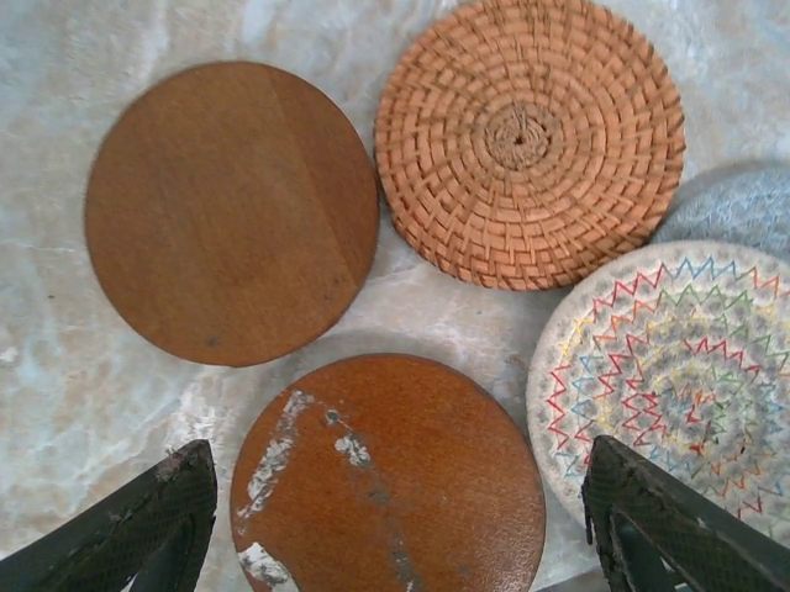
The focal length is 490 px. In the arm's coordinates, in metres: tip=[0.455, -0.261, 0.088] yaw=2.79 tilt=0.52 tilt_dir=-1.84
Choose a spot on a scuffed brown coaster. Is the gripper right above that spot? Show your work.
Scuffed brown coaster: at (420, 426)
Where the gripper would land: (409, 401)
Offset right in the picture ≈ 0.004 m
Offset up in the picture ≈ -0.008 m
Picture right, in the arm's axes = (cos(yaw), sin(yaw)) = (cos(2.79), sin(2.79)) = (-0.939, 0.344)
Picture up, in the arm's axes = (-sin(yaw), cos(yaw)) = (-0.344, -0.939)
Move = offset right × picture right + offset up × picture up = 0.004 × (-0.939, 0.344) + (-0.008) × (-0.344, -0.939) = (-0.001, 0.009) m
Target = tip + move = (0.455, -0.261) + (-0.001, 0.009) = (0.454, -0.252) m
Distance to move = √((-0.001)² + 0.009²) = 0.009 m
Lined up (within 0.02 m)? 0.009 < 0.02, so yes
